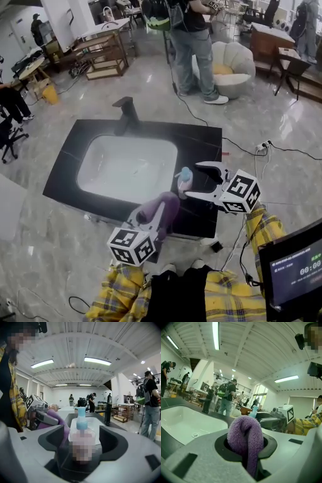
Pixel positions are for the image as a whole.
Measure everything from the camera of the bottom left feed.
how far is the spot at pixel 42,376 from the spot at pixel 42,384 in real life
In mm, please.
That's roughly 1160 millimeters.

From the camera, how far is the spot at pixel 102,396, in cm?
Depth: 485.0 centimeters.

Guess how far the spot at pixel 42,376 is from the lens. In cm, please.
It's roughly 284.9 centimeters from the lens.

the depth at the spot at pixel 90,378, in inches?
I'd say 154.3 inches.

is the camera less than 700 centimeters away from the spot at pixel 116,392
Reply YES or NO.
YES

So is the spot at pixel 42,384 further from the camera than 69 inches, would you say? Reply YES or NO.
YES

